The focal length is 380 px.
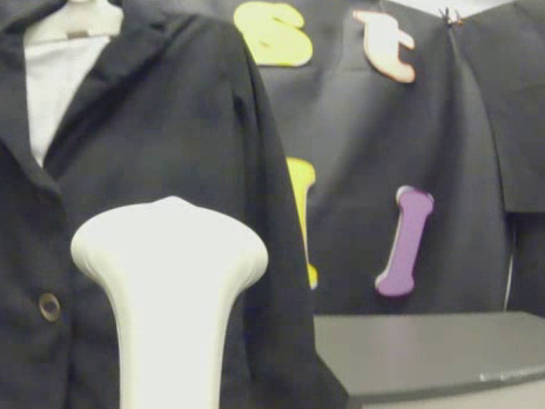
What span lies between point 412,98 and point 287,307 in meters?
0.847

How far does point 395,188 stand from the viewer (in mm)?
928

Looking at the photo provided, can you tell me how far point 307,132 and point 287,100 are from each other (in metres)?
0.098

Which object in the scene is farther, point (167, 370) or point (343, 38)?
point (343, 38)

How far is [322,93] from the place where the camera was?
2.970 ft

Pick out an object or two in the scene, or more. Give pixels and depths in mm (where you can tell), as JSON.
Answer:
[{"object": "white shirt", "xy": [53, 91], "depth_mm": 361}, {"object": "white hanger", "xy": [78, 14]}, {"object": "white garment steamer", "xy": [168, 350], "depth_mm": 112}]

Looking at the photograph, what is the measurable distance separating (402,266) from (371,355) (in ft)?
1.853

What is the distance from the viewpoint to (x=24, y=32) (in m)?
0.377

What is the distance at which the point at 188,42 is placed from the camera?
423 millimetres

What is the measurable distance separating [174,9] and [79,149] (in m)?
0.733

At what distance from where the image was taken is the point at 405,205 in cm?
93.7

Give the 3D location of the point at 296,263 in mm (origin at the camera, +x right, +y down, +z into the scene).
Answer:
(26, 71, 402)

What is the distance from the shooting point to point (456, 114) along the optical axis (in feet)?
3.289

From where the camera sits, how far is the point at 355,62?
93.6 centimetres

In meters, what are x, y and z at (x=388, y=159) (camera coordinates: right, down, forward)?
(0.297, -0.141, 0.929)

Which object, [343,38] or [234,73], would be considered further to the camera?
[343,38]

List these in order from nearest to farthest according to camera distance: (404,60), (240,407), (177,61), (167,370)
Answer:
(167,370), (240,407), (177,61), (404,60)

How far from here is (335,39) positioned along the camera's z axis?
938mm
